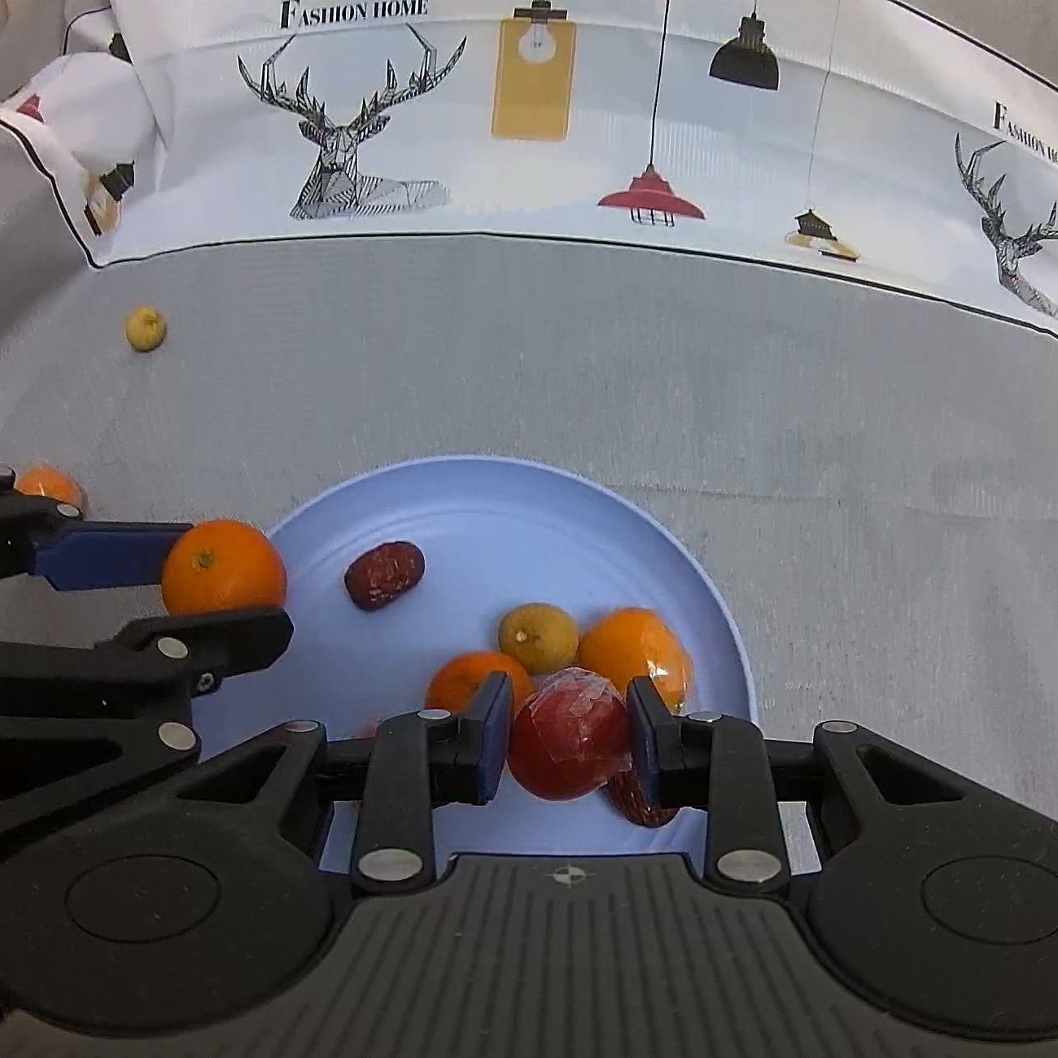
Imagine someone sliding the red fruit located at (570,740) over to the wrinkled red date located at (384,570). Right or left, in the image? Answer: left
Would the red fruit located at (570,740) be too wide for fingers opened to 12 mm? (yes/no) Answer: Yes
Versus the red fruit located at (570,740), is the wrinkled red date closer or farther in camera depth? Answer: farther
Based on the image, is the small yellow fruit located at (538,633) less than 40 mm across? (yes/no) Answer: Yes
Thinking about the red fruit located at (570,740), would the small yellow fruit located at (538,633) need to go farther away from the camera or closer to the camera to end up in the same spot? Answer: closer
Which direction in the image, down or up, should the wrinkled red date be moved toward the red fruit located at (570,740)? Answer: down
